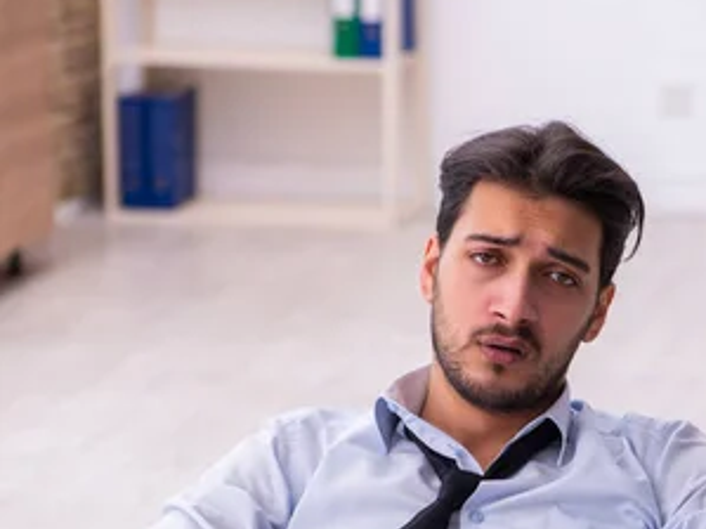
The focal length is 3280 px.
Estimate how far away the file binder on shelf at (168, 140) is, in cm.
905.7
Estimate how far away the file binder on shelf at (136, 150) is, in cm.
908.5
